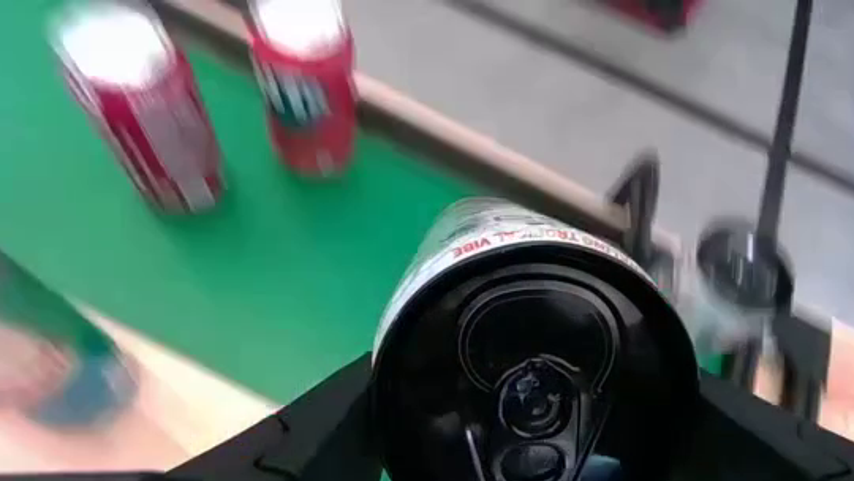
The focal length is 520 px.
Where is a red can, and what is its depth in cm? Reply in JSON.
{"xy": [128, 76], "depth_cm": 27.7}
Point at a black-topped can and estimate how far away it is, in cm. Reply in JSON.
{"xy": [536, 363], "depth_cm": 8.8}
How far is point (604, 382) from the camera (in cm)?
9.0
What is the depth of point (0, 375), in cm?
20.3
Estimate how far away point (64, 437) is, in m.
0.264
